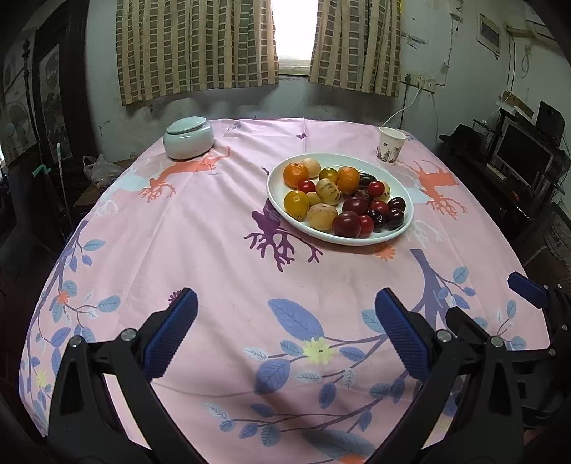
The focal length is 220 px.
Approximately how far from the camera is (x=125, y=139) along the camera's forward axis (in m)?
1.082

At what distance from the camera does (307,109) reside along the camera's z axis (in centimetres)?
106.7

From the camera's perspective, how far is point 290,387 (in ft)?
0.548

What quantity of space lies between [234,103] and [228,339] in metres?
1.166

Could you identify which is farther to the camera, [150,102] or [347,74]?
[150,102]

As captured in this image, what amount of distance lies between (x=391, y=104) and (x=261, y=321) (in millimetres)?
1276

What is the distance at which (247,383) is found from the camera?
0.169 meters

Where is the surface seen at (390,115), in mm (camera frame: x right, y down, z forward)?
(605, -638, 1046)

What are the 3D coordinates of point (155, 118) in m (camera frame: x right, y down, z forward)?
(-0.781, -0.646, 1.036)

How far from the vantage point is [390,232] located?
0.310 metres

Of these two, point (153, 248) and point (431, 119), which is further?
point (431, 119)

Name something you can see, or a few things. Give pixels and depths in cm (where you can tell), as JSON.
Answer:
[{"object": "monitor", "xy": [521, 153]}, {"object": "table", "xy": [199, 228], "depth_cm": 32.2}, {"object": "fruits", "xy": [355, 206], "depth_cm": 31.3}, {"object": "lidded bowl", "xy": [188, 137], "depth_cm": 45.9}, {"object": "paper cup", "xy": [391, 145], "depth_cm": 44.9}, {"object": "plate", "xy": [282, 210], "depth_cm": 30.1}]

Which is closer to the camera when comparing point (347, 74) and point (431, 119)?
point (347, 74)

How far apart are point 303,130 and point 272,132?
0.091m

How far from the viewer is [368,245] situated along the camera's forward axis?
303 millimetres

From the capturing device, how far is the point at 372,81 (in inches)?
31.92

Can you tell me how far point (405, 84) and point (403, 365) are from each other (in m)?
1.321

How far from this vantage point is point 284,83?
3.180 ft
